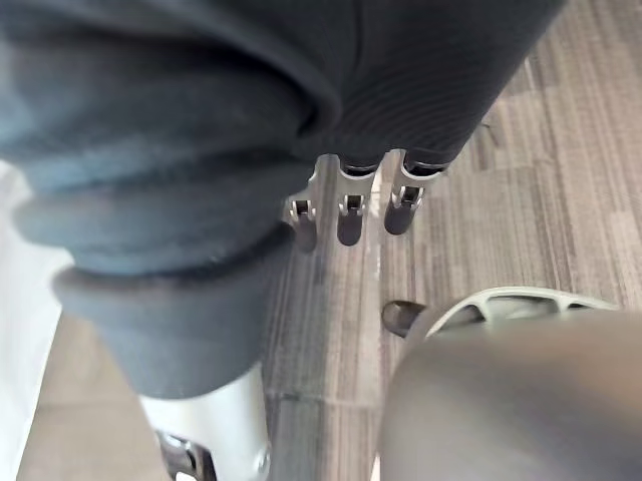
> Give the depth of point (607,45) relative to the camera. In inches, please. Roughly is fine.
That's 25 in.
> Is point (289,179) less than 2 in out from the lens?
nope
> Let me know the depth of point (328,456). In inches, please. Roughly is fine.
Roughly 21 in from the viewpoint.
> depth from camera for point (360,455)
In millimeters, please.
514 mm, roughly.
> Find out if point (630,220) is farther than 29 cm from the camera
yep
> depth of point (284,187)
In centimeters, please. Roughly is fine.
Maybe 7 cm.
